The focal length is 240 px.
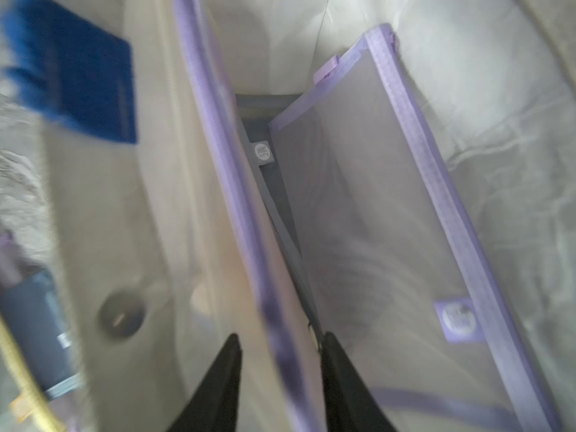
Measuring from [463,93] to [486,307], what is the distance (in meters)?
0.11

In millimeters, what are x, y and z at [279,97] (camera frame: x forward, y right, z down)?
(235, -8, -108)

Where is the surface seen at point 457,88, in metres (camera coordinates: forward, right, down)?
(0.135, 0.093, -0.066)

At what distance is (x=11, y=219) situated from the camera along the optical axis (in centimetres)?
28.2

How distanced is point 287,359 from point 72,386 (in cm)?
32.7

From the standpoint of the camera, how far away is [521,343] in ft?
0.39

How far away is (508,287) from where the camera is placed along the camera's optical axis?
0.13m

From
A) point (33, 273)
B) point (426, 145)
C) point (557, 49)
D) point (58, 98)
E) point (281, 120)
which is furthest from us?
point (33, 273)

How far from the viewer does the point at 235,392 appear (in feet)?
0.28

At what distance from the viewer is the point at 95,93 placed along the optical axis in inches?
3.16

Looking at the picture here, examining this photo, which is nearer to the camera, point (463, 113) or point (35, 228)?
point (463, 113)

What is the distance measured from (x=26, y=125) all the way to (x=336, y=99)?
0.38 m

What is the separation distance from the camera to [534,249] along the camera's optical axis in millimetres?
123

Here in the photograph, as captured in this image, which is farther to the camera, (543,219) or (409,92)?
(409,92)

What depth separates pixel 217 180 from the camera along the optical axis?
105 mm

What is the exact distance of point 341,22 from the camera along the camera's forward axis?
175mm

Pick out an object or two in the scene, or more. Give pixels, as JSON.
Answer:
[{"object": "purple-edged mesh pencil pouch", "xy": [232, 209]}]

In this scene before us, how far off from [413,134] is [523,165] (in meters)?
0.06
